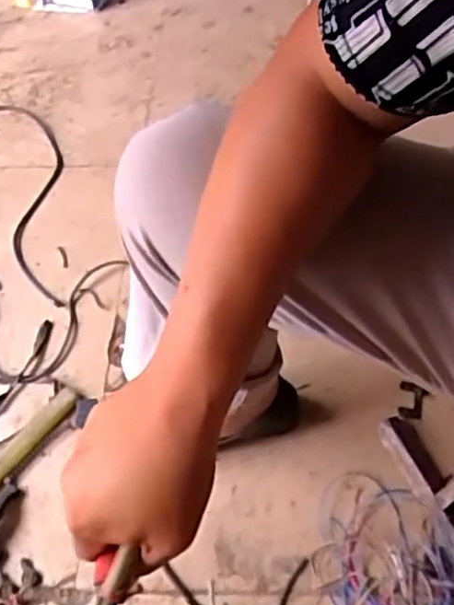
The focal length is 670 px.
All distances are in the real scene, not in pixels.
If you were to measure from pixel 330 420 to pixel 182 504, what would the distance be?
0.500m

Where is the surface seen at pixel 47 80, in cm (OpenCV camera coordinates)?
(-33.2, -40.9, 120.2)

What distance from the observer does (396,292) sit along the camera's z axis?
464mm

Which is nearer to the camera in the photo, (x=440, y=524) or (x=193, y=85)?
(x=440, y=524)

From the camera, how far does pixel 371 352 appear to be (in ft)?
1.636

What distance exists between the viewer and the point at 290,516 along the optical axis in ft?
2.641

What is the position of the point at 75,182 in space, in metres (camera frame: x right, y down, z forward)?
(-0.240, -0.192, 1.058)

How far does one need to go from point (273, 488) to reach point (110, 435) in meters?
0.460

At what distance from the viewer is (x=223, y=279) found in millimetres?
364

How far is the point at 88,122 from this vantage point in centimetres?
115.6

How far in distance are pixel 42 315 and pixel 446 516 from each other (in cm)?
57.8

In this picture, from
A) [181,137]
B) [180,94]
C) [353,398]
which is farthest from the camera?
[180,94]

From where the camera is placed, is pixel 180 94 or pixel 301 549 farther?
pixel 180 94

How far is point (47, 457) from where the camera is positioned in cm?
86.6

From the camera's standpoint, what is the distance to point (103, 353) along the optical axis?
930 mm

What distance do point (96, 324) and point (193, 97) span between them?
0.482 metres

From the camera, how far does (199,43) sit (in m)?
1.222

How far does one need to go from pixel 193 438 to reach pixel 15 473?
550 millimetres

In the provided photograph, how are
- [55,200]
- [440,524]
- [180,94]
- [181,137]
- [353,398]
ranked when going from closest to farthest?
[181,137] → [440,524] → [353,398] → [55,200] → [180,94]

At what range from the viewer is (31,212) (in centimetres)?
104.3

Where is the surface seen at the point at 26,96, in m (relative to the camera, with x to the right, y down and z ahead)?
(-0.362, -0.372, 1.178)

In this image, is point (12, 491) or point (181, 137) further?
point (12, 491)

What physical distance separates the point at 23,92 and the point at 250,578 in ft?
2.896
